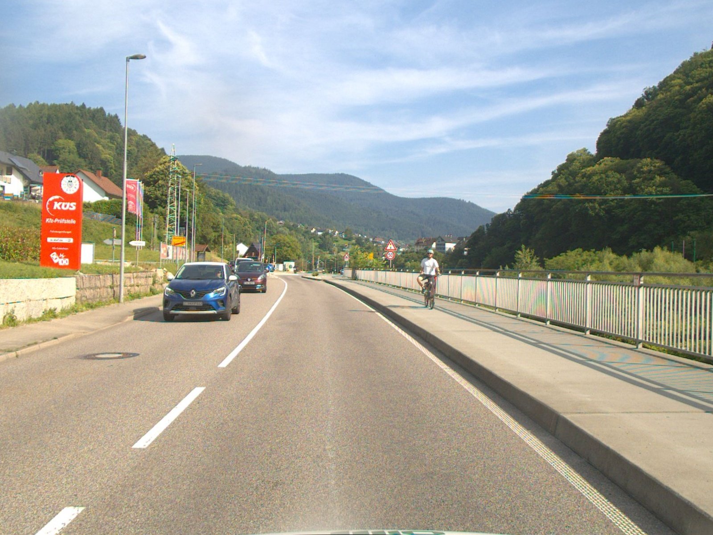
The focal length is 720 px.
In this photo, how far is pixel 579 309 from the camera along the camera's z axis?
1480 cm

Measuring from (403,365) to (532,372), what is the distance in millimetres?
2596

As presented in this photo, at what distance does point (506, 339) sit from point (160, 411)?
7361 mm

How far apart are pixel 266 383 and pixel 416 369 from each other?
253 cm

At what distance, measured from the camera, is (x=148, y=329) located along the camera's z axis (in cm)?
1711

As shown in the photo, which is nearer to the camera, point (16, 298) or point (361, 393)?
point (361, 393)

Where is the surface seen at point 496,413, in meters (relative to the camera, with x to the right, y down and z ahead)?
(1.46, 1.44, 7.51)

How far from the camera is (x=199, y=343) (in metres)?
14.1

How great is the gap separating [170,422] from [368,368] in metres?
4.33

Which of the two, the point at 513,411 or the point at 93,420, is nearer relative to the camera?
the point at 93,420

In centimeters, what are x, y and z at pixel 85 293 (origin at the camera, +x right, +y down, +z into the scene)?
(-814, 75, 2154)

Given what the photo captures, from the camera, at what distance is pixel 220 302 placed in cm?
1979

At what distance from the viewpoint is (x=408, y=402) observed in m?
8.09

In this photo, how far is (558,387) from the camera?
26.2ft

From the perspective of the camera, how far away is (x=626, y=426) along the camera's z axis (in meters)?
6.01

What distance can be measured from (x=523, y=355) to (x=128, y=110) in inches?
732

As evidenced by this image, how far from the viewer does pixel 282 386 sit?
9.02 metres

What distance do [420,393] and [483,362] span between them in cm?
184

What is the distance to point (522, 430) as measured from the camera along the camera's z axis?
663 cm

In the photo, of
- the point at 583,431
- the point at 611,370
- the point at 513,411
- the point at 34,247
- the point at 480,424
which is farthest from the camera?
the point at 34,247

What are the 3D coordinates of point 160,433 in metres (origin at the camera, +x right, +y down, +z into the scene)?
(-1.80, 1.44, 6.57)

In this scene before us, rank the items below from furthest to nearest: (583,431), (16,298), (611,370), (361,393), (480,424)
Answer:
(16,298) → (611,370) → (361,393) → (480,424) → (583,431)

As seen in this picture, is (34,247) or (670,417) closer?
(670,417)
